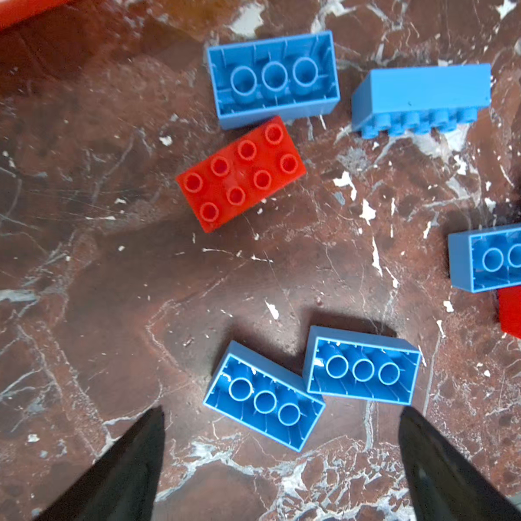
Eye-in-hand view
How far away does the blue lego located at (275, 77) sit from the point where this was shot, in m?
around 0.154 metres
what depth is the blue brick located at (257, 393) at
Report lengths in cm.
around 16.8 centimetres
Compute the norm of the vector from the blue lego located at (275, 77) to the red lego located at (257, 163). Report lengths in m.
around 0.043 metres
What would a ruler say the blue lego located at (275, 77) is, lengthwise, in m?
around 0.065 metres
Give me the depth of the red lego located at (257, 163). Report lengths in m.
around 0.158 metres
